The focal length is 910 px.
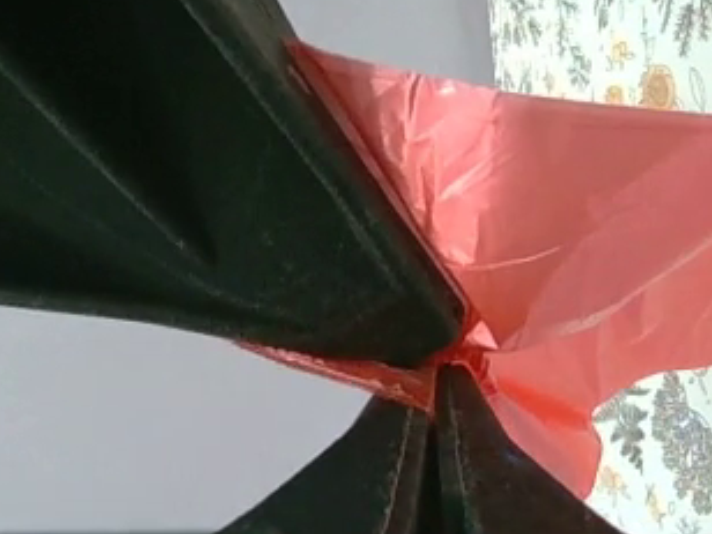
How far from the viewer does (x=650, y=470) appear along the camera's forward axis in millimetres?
494

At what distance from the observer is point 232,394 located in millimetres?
598

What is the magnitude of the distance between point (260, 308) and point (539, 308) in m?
0.043

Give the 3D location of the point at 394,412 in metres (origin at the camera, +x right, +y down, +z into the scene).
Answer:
(0.005, 0.018, 0.115)

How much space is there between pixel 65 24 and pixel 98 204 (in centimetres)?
2.4

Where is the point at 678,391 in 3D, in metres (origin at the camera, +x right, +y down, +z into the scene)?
(0.169, 0.066, 0.462)

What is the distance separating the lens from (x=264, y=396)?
60.4 cm

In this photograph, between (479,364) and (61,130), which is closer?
(61,130)

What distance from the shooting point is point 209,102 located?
109 millimetres

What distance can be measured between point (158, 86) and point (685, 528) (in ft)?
1.451

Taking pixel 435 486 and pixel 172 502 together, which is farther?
pixel 172 502

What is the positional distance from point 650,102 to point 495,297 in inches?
14.05

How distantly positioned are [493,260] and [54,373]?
48.8 centimetres

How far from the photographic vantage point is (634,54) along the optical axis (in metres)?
0.463

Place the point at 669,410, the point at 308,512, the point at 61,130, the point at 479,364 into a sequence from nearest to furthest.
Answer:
1. the point at 308,512
2. the point at 61,130
3. the point at 479,364
4. the point at 669,410

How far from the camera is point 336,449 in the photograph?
0.335 feet

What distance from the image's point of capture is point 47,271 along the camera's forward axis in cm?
12.2

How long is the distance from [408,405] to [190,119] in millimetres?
45

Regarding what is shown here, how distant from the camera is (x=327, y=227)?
0.394 ft

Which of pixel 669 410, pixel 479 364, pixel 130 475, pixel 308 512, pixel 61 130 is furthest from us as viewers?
pixel 130 475

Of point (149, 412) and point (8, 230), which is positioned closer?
point (8, 230)

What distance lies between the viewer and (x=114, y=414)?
1.906 ft

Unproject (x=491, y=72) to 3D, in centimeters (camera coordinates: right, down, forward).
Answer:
(9.7, -13.8, 64.1)
